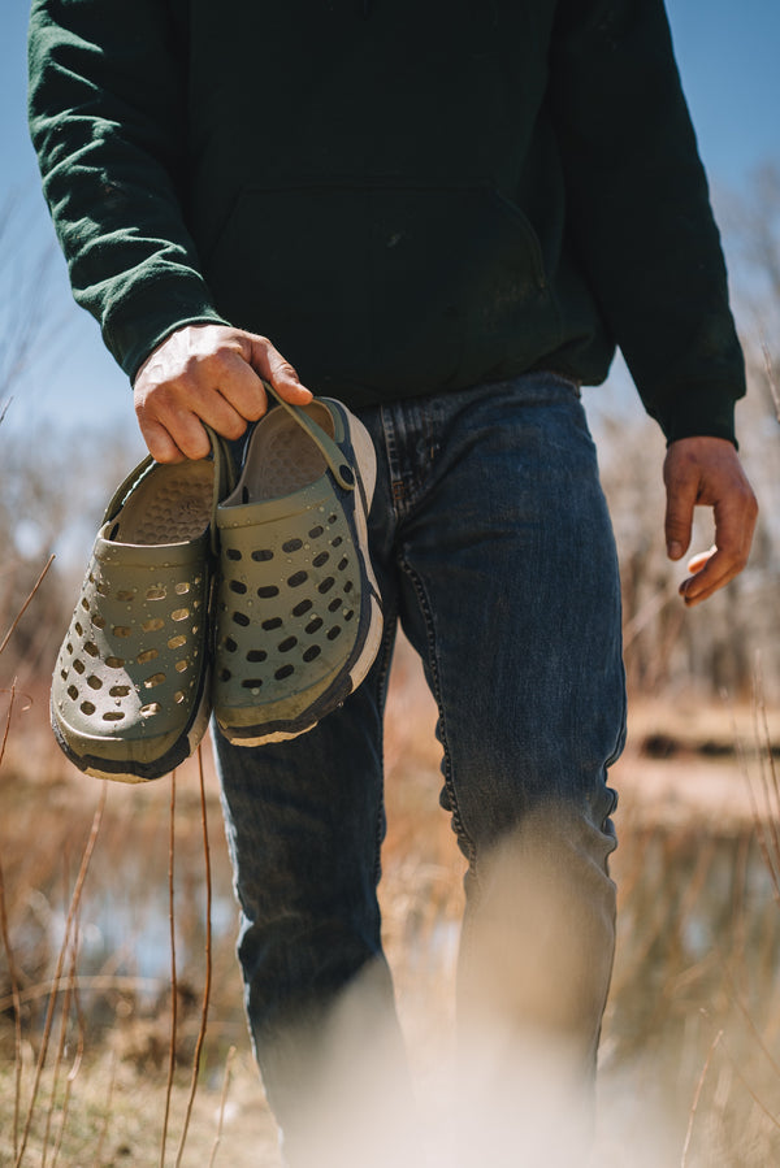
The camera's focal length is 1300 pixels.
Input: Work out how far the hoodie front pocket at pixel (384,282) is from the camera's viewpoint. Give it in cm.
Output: 121.2
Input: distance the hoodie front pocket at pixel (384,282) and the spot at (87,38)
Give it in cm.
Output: 37.1
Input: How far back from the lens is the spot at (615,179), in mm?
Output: 1357
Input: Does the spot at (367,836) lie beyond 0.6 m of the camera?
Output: Yes.
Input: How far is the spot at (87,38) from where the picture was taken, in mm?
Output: 1239
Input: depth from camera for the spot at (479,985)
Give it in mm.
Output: 1123
